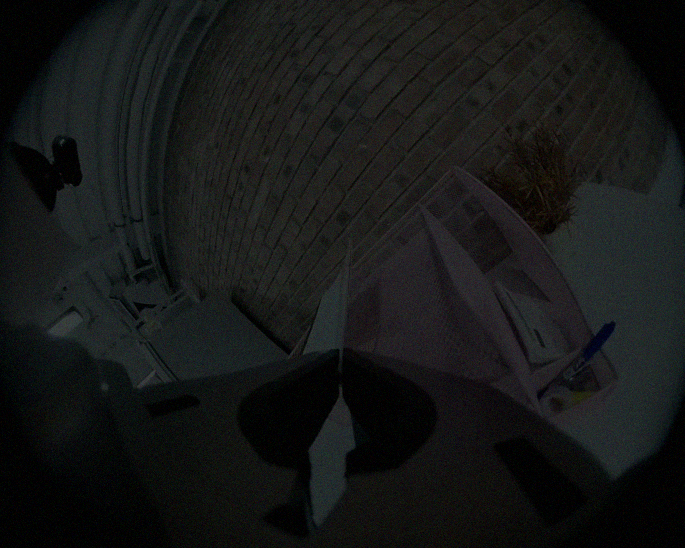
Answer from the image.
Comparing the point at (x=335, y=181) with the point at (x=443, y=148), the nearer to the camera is the point at (x=443, y=148).
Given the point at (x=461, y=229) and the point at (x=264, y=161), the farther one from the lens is the point at (x=264, y=161).
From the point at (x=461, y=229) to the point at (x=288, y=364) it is 18.3 inches.
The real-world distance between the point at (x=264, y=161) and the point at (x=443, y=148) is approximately 20.9 inches.
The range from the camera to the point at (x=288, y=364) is 3.3 inches.
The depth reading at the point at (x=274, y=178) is 18.7 inches.
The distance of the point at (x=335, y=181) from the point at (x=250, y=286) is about 26.5 inches.
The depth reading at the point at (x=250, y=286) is 30.8 inches.
